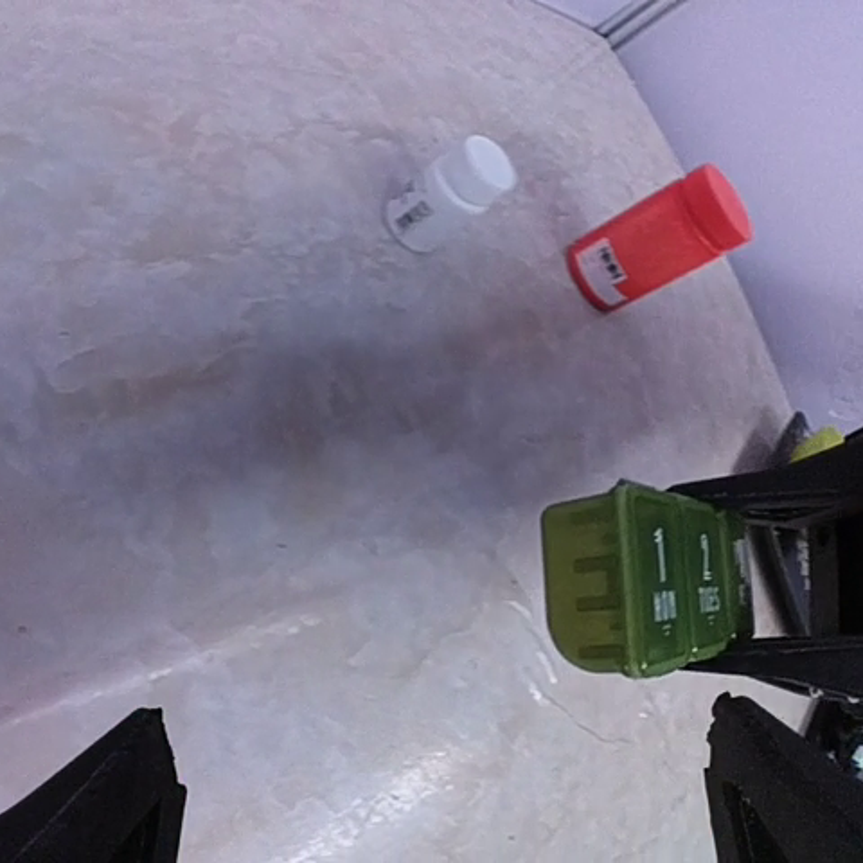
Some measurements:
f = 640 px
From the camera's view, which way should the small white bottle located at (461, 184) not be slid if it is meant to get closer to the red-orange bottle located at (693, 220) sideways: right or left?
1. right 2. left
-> 2
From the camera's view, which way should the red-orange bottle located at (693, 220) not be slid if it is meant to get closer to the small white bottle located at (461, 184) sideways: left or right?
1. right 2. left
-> 1
